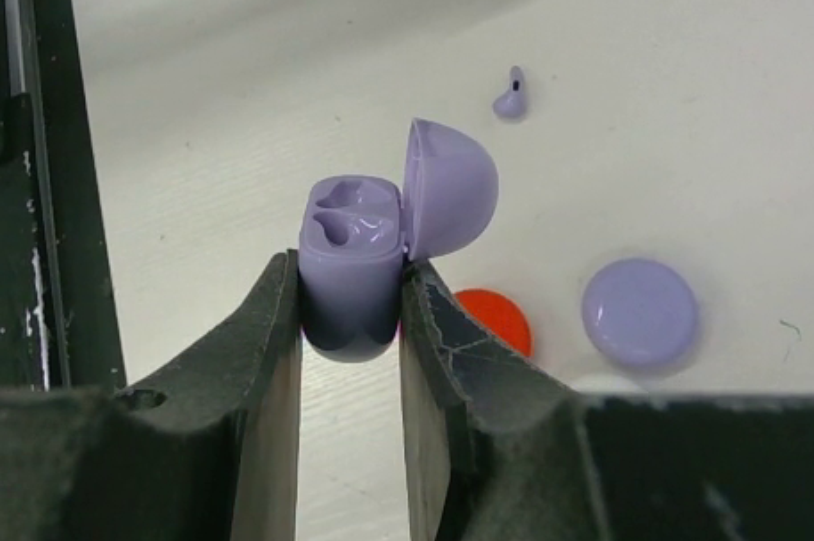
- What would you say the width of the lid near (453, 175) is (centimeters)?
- about 1.8cm
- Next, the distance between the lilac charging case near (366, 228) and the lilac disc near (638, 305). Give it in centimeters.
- about 21.2cm
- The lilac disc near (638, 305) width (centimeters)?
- about 4.8cm
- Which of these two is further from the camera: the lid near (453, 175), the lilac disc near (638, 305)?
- the lilac disc
